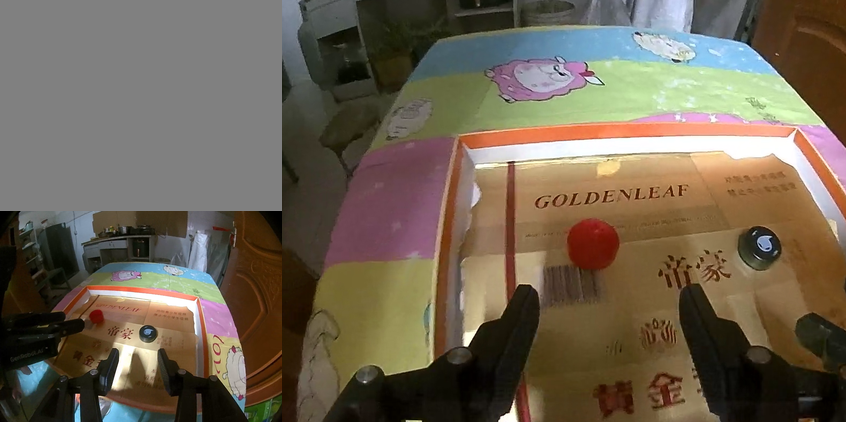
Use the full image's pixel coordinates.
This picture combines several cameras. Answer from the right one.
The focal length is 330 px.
Question: The red bottle cap seen at [593, 243] less wide than 1.4 cm? Answer in JSON.
Answer: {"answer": false}

Question: How far is it from the shallow orange-rimmed box seen at [615, 139] over to the red bottle cap seen at [593, 243] in centimetres? Answer in JSON.
Answer: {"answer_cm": 9.9}

